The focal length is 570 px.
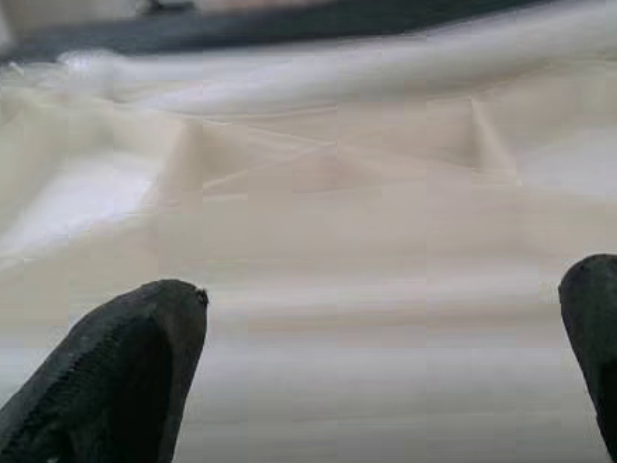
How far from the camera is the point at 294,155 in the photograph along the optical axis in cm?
31.2

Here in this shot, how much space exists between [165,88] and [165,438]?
1.186 ft

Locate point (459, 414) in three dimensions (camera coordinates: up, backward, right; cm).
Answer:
(-5.1, -15.8, 4.2)

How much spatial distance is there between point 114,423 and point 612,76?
377 millimetres

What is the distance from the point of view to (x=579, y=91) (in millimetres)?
352

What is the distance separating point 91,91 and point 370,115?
20.2 centimetres

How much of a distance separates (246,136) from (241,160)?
0.017m

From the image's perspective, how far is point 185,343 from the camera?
9.0 centimetres

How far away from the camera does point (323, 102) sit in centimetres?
38.0

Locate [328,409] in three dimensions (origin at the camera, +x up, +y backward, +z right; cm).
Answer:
(-5.1, -16.5, 0.6)

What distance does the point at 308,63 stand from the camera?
38.6 centimetres

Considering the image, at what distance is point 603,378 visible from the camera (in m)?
0.081

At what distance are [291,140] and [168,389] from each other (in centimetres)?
25.3

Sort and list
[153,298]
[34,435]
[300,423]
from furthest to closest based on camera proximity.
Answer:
[300,423] → [153,298] → [34,435]

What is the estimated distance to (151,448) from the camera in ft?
0.251

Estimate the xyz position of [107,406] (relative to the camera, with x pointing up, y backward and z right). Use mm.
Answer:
(-20, -68, -23)

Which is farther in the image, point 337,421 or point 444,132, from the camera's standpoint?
point 444,132

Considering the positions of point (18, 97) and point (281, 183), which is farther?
point (18, 97)

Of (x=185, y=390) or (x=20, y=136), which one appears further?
(x=20, y=136)

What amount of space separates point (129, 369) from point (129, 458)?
1.1 cm

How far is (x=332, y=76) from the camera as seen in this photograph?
0.377m

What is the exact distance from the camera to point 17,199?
347 mm

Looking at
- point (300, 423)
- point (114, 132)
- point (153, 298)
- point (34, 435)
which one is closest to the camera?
point (34, 435)
